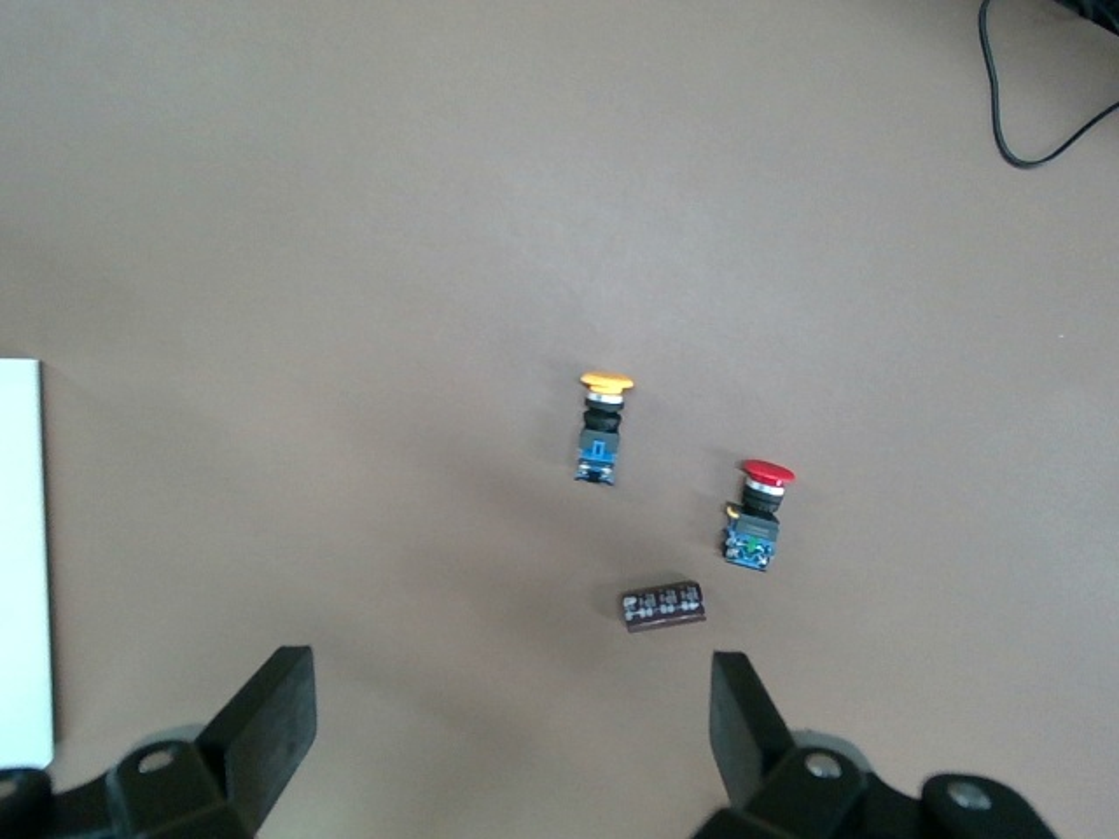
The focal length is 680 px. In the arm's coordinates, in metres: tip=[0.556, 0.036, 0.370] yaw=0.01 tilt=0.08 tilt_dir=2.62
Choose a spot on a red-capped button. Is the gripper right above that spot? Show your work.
Red-capped button: at (766, 472)
Going straight down, the gripper lands at: (578, 467)
Error right in the picture ~ 0.141 m
Error up in the picture ~ -0.006 m
Picture right, in the arm's axes = (cos(yaw), sin(yaw)) = (cos(0.01), sin(0.01)) = (1.000, 0.010)
Picture up, in the arm's axes = (-sin(yaw), cos(yaw)) = (-0.010, 1.000)
Move = error right * picture right + error up * picture up = 0.141 * (1.000, 0.010) + (-0.006) * (-0.010, 1.000) = (0.141, -0.005) m
New position = tip + move = (0.556, 0.036) + (0.141, -0.005) = (0.697, 0.031) m
Distance to move = sqrt(0.141**2 + (-0.005)**2) = 0.141 m
Lined up (within 0.02 m)? 0.141 >= 0.02, so no
